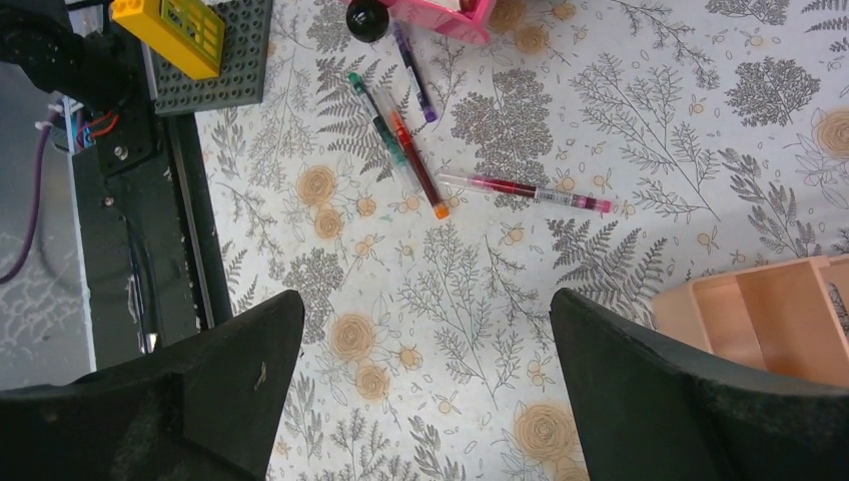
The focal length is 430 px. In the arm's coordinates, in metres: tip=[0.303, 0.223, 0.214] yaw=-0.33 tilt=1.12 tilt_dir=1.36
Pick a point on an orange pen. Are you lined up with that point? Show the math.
Orange pen: pixel (441, 207)
Spot straight below the gripper: (488, 327)
Offset right in the image ≈ -0.037 m
Offset up in the image ≈ 0.102 m
Image right, in the arm's axes = (cos(yaw), sin(yaw)) = (cos(-0.33), sin(-0.33)) = (0.946, -0.324)
Image up, in the arm's axes = (-sin(yaw), cos(yaw)) = (0.324, 0.946)
Move = offset right × image right + offset up × image up = -0.037 × (0.946, -0.324) + 0.102 × (0.324, 0.946) = (-0.002, 0.108) m
New position = tip + move = (0.303, 0.223) + (-0.002, 0.108) = (0.301, 0.331) m
Distance to move = √((-0.002)² + 0.108²) = 0.108 m
Lined up (within 0.02 m)? 0.108 ≥ 0.02, so no
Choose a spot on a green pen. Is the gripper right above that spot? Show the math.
Green pen: pixel (401, 165)
Spot straight below the gripper: (488, 327)
Offset right in the image ≈ -0.074 m
Offset up in the image ≈ 0.145 m
Image right, in the arm's axes = (cos(yaw), sin(yaw)) = (cos(-0.33), sin(-0.33)) = (0.946, -0.324)
Image up, in the arm's axes = (-sin(yaw), cos(yaw)) = (0.324, 0.946)
Move = offset right × image right + offset up × image up = -0.074 × (0.946, -0.324) + 0.145 × (0.324, 0.946) = (-0.023, 0.161) m
New position = tip + move = (0.303, 0.223) + (-0.023, 0.161) = (0.280, 0.384) m
Distance to move = √((-0.023)² + 0.161²) = 0.163 m
Lined up (within 0.02 m)? 0.163 ≥ 0.02, so no
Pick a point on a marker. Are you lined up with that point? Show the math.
Marker: pixel (458, 179)
Spot straight below the gripper: (488, 327)
Offset right in the image ≈ -0.022 m
Offset up in the image ≈ 0.125 m
Image right, in the arm's axes = (cos(yaw), sin(yaw)) = (cos(-0.33), sin(-0.33)) = (0.946, -0.324)
Image up, in the arm's axes = (-sin(yaw), cos(yaw)) = (0.324, 0.946)
Move = offset right × image right + offset up × image up = -0.022 × (0.946, -0.324) + 0.125 × (0.324, 0.946) = (0.020, 0.125) m
New position = tip + move = (0.303, 0.223) + (0.020, 0.125) = (0.323, 0.348) m
Distance to move = √(0.020² + 0.125²) = 0.127 m
Lined up (within 0.02 m)? 0.127 ≥ 0.02, so no
